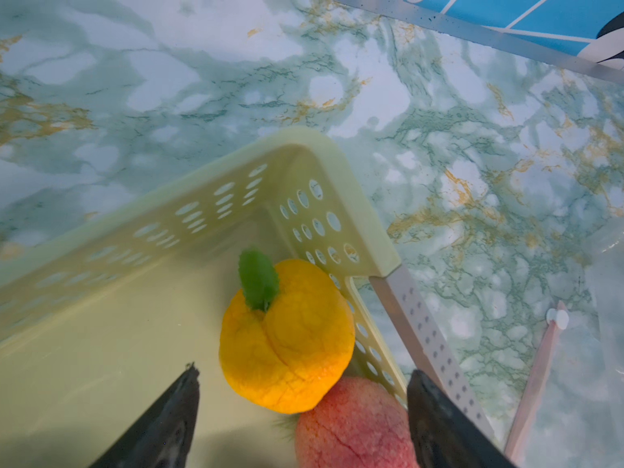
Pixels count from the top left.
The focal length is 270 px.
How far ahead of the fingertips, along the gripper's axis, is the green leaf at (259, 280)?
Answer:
About 3.7 centimetres
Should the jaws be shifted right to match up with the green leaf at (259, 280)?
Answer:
No
